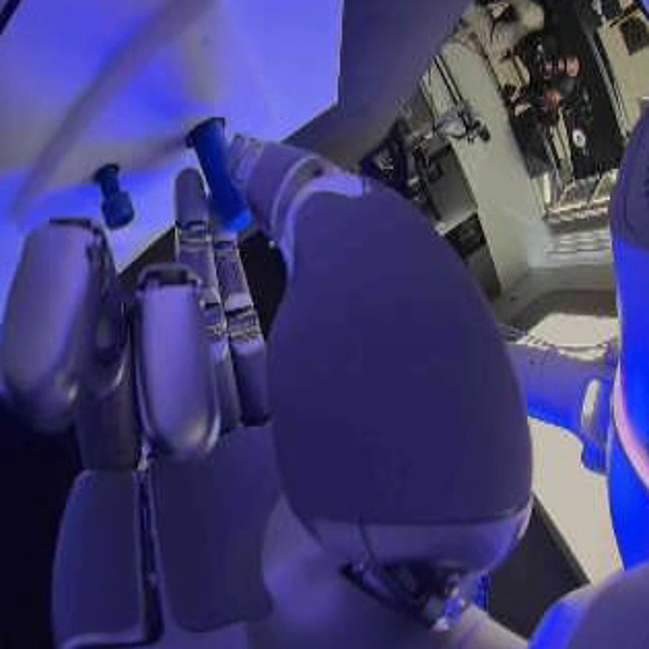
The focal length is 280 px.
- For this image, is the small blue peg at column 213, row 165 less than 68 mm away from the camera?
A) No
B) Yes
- A
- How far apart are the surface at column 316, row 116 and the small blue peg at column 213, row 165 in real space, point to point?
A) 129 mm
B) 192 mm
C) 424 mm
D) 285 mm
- A
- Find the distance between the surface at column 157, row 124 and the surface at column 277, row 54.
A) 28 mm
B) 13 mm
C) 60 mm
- C
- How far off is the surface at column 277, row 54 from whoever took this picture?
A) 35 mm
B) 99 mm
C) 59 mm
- B
